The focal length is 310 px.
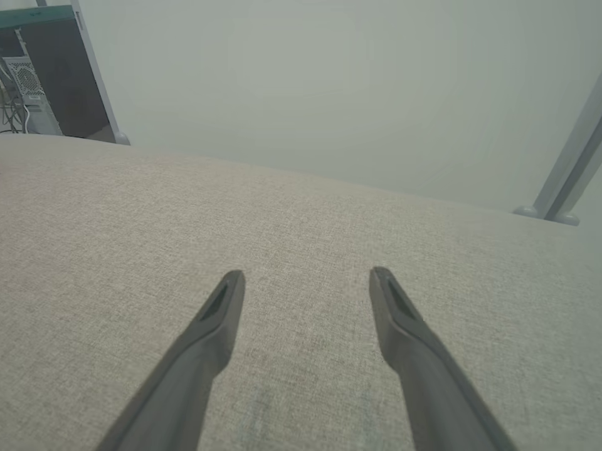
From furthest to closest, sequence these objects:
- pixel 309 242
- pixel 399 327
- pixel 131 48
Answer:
pixel 131 48
pixel 309 242
pixel 399 327

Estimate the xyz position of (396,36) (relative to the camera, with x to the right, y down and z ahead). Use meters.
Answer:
(0.146, -0.289, 0.489)

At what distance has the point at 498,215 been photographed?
0.286 m

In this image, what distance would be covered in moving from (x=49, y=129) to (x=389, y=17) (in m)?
1.231

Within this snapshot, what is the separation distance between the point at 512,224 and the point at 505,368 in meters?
0.162

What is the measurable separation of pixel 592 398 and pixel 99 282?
0.290 metres

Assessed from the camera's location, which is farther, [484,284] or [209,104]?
[209,104]

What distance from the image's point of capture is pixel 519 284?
20.8 cm

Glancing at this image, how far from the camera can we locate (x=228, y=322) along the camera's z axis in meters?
0.087

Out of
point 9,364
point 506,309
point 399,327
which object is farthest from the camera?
point 506,309

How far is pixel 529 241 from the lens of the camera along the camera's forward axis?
0.250 metres

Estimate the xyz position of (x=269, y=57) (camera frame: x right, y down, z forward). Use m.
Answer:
(-0.056, -0.297, 0.567)

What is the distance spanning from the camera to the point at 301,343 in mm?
163

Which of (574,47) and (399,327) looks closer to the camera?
(399,327)

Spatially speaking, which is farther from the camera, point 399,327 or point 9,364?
point 9,364

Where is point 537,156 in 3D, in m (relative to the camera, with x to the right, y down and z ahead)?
(0.386, -0.114, 0.503)

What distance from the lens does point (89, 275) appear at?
0.204 metres

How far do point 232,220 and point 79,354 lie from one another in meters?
0.140

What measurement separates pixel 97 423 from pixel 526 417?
0.198 metres

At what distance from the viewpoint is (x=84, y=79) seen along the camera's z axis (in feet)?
3.973

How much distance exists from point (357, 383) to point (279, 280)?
81 mm

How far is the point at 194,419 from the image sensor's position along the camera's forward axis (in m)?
0.064

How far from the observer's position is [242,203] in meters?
0.287
